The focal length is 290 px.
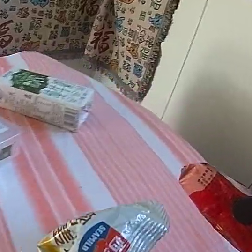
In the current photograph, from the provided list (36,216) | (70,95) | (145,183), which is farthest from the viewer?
(70,95)

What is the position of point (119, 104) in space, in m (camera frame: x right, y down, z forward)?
(-0.009, -0.031, 0.416)

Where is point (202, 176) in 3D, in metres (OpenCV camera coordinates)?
(0.052, 0.032, 0.189)

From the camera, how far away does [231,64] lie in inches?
31.19

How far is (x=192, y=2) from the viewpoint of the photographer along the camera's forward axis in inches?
33.86

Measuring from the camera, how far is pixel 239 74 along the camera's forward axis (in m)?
0.776

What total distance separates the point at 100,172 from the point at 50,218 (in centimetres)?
8.0

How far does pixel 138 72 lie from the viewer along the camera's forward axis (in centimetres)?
106.0

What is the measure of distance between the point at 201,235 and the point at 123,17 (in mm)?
929

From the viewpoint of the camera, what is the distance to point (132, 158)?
318 mm

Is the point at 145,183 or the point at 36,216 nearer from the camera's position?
the point at 36,216

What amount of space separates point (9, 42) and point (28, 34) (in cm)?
7.7

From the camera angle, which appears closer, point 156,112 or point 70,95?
point 70,95

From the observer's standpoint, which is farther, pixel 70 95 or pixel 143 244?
pixel 70 95

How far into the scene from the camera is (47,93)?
0.319 meters

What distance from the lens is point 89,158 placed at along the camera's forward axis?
300 mm

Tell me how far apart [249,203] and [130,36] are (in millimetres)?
942

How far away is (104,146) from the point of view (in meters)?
0.323

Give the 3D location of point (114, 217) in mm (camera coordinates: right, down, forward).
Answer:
(-4, 30, 92)

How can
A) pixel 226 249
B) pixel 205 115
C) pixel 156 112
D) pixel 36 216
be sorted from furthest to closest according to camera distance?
pixel 156 112
pixel 205 115
pixel 226 249
pixel 36 216

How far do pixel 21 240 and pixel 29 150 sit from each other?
0.356ft

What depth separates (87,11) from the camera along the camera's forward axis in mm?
1082

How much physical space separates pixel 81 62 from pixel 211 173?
1113 mm
